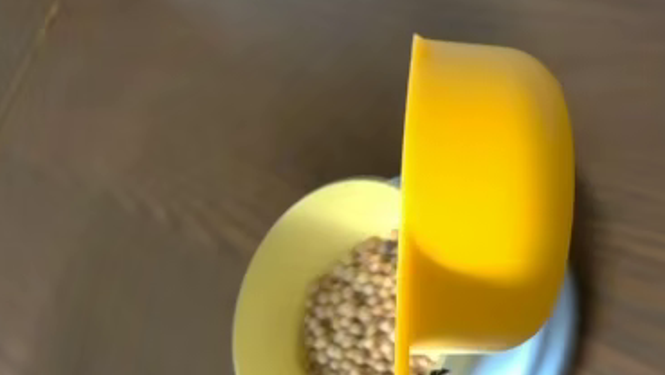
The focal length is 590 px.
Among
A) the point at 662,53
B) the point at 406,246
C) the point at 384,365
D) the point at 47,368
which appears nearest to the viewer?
the point at 406,246

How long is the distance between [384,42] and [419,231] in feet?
1.133

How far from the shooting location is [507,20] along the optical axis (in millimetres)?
356

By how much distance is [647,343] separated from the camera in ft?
0.776

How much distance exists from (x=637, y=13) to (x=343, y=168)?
0.648 feet

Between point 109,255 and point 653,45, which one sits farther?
point 109,255

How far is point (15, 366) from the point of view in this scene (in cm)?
58.8

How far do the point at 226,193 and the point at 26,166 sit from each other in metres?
0.409

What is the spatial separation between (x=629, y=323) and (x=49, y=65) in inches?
31.75

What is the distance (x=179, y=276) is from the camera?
0.471 meters

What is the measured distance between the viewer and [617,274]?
256 millimetres

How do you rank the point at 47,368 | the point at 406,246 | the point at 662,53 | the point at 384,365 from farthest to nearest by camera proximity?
1. the point at 47,368
2. the point at 662,53
3. the point at 384,365
4. the point at 406,246

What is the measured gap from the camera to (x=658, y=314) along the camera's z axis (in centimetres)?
23.8

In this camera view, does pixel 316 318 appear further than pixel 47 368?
No

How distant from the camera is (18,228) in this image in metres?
0.703

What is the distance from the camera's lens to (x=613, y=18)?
30.9cm

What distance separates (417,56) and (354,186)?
0.521 ft

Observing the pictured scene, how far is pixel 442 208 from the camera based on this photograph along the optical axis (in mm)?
95

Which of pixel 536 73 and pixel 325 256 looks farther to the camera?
pixel 325 256

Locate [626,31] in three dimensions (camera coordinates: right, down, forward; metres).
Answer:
(0.155, -0.082, 0.301)

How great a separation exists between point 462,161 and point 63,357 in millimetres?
534

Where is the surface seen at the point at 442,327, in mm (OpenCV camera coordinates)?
(19, 24, 99)

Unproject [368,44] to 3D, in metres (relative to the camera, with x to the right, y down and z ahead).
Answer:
(0.027, -0.103, 0.431)
